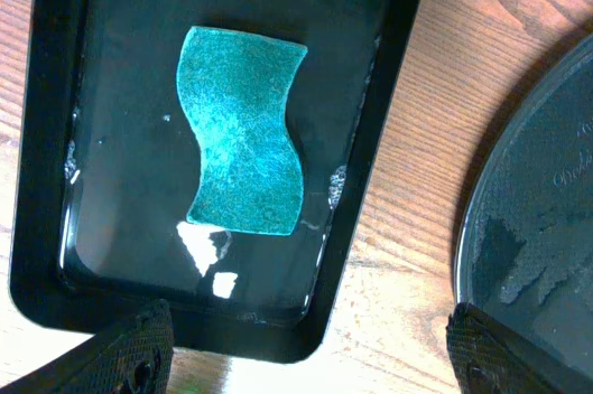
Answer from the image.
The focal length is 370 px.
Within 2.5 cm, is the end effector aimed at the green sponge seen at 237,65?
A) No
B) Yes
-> A)
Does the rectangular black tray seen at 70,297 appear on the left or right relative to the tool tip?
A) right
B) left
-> B)
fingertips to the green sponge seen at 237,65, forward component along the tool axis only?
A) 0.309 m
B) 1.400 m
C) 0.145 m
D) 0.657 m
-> C)
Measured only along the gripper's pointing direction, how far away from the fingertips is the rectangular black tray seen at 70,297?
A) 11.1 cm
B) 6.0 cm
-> A)
